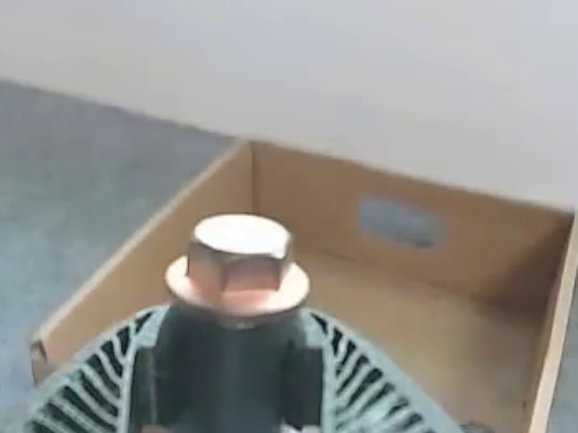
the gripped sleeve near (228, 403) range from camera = 0.114m
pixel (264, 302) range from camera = 0.109m
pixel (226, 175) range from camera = 0.399m
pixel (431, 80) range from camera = 0.476m
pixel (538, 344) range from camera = 0.393m
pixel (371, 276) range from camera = 0.436m
